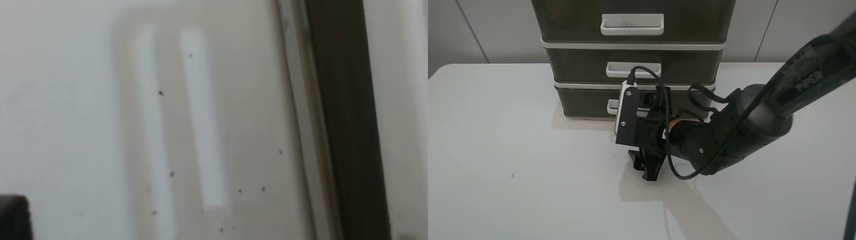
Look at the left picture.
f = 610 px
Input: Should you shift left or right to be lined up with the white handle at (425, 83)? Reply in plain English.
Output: Going by the photo, right.
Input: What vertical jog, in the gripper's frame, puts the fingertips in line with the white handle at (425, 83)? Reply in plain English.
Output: Just 24 mm up.
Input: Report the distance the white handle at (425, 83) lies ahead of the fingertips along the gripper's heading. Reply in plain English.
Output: The white handle at (425, 83) is 12 mm ahead.
